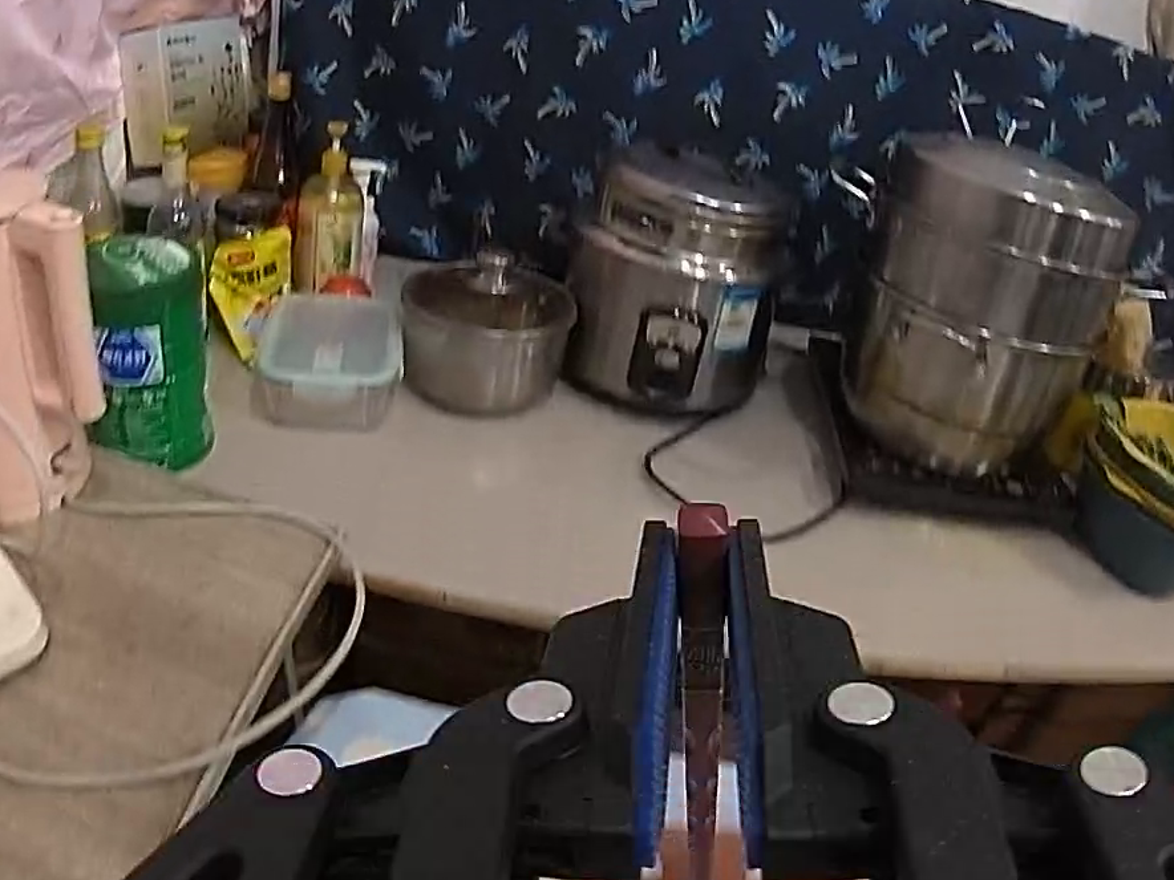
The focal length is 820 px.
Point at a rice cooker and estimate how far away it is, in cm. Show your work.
Pixel: (679, 299)
Endpoints: (570, 264), (770, 304)
Apparent size = sqrt((770 - 570)**2 + (304 - 264)**2) = 204 px
Actual size ~ 22.0 cm
Depth = focal length * actual size / apparent size = 820 * 22.0 / 204 = 88.4 cm
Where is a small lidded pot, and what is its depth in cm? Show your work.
Pixel: (485, 333)
Endpoints: (486, 252), (486, 417)
Apparent size = 417 - 252 = 165 px
Actual size ~ 17.1 cm
Depth = focal length * actual size / apparent size = 820 * 17.1 / 165 = 85.0 cm
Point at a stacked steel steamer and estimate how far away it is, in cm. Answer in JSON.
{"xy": [992, 299], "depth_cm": 74.1}
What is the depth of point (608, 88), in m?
1.026
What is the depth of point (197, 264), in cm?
59.0
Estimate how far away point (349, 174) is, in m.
0.929
